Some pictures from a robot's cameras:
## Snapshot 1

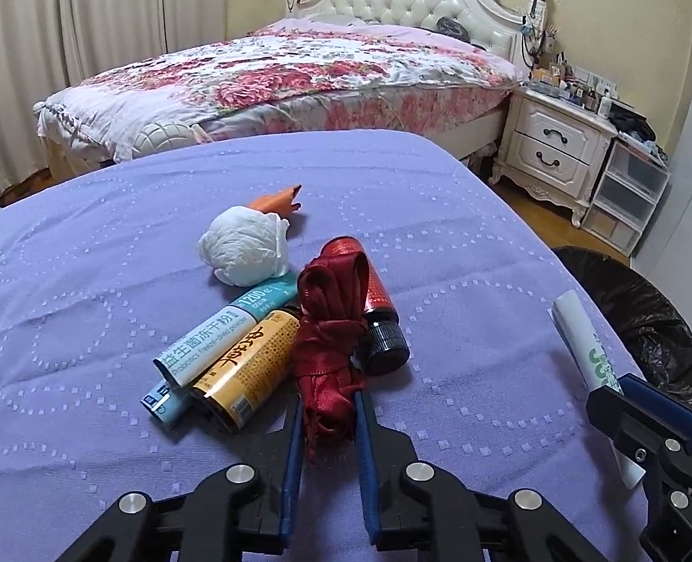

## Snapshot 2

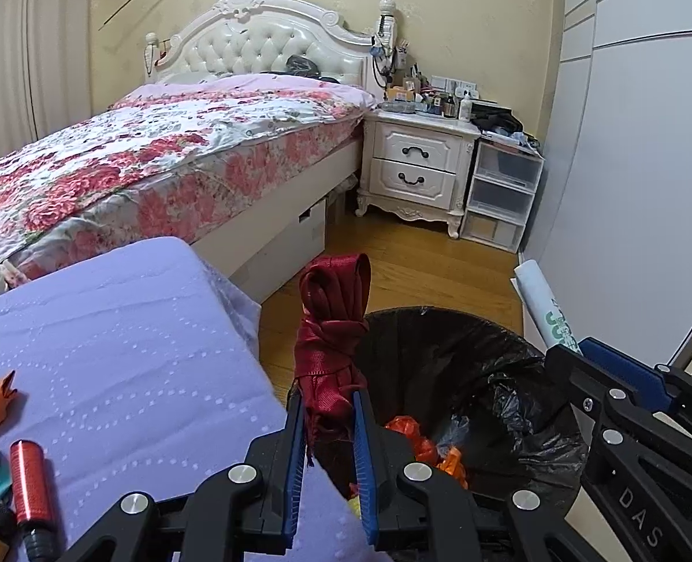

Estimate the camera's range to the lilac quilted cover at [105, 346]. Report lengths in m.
Roughly 0.207 metres from the viewpoint.
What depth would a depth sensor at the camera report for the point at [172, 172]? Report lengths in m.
0.646 metres.
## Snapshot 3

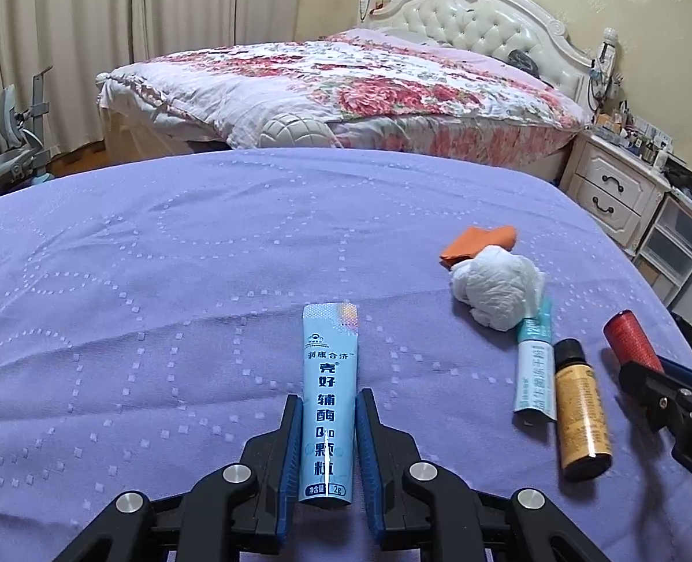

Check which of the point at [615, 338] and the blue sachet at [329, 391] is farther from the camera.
The point at [615, 338] is more distant.
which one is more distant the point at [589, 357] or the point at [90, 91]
Farther: the point at [90, 91]
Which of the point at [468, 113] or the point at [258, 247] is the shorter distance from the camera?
I'd say the point at [258, 247].
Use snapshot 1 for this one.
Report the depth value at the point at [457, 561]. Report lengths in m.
Roughly 0.046 metres.
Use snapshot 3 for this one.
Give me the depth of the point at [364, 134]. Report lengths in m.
Its depth is about 0.523 metres.
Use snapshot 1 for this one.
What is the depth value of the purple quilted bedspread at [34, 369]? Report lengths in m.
It's roughly 0.130 metres from the lens.
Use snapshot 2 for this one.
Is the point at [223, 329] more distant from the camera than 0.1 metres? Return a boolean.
true
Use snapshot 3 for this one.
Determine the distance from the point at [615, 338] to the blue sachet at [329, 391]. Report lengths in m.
About 0.165 metres apart.
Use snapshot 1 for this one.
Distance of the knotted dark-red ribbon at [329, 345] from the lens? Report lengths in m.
0.121 metres.
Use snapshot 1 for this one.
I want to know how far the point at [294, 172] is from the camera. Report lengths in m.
It's roughly 0.283 metres from the lens.
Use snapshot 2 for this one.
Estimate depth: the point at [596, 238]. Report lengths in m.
0.691 metres.
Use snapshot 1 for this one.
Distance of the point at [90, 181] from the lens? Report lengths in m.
0.289 metres or so.
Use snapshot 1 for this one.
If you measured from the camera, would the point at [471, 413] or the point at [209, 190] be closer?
The point at [471, 413].
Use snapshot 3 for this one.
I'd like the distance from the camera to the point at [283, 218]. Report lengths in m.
0.236 metres from the camera.
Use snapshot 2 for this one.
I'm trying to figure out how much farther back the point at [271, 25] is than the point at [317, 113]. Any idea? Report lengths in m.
By about 0.530 metres.
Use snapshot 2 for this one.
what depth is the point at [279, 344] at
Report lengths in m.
That's 1.087 metres.
